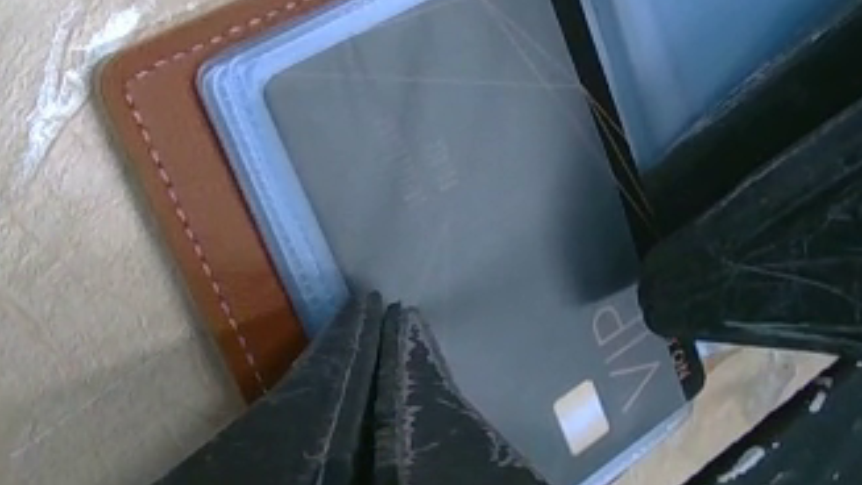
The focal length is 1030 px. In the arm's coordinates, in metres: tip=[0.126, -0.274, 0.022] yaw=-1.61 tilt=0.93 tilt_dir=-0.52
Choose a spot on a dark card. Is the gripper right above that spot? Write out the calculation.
Dark card: pixel (459, 162)
Where the gripper would land: (343, 312)
Offset right in the picture ≈ 0.015 m
Offset up in the picture ≈ 0.023 m
Picture right, in the arm's axes = (cos(yaw), sin(yaw)) = (cos(-1.61), sin(-1.61)) = (-0.039, -0.999)
Picture up, in the arm's axes = (-sin(yaw), cos(yaw)) = (0.999, -0.039)
Move = offset right · picture right + offset up · picture up = 0.015 · (-0.039, -0.999) + 0.023 · (0.999, -0.039) = (0.022, -0.016) m
Goal = tip + move = (0.126, -0.274) + (0.022, -0.016) = (0.148, -0.290) m
Length of the move = √(0.022² + (-0.016)²) = 0.027 m
Lined up (within 0.02 m)? 0.027 ≥ 0.02, so no
